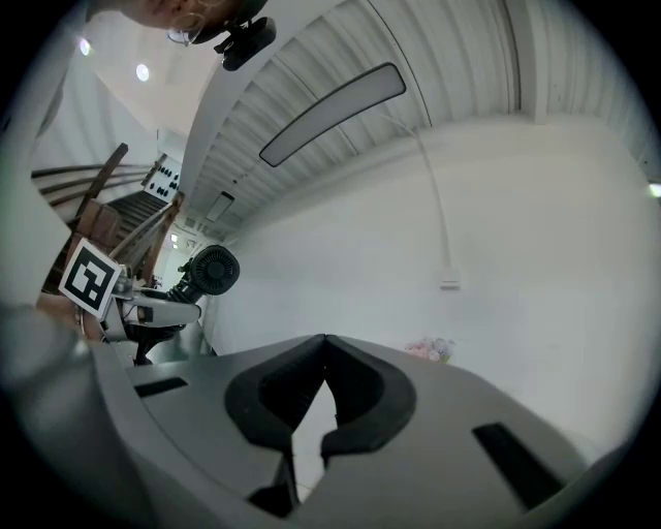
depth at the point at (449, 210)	71.4 centimeters.
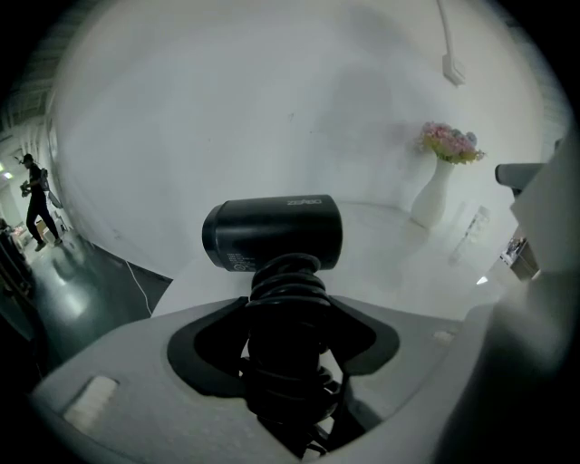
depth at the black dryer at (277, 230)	9.9 centimeters.
